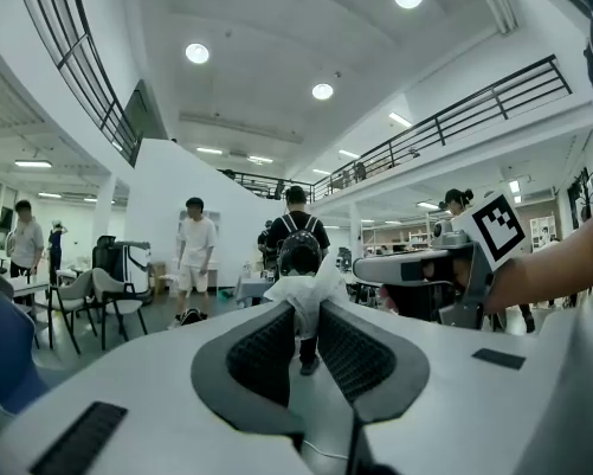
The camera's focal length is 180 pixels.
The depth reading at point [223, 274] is 4.7 meters.
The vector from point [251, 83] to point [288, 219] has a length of 6.3 meters.
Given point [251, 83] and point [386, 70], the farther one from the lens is point [251, 83].
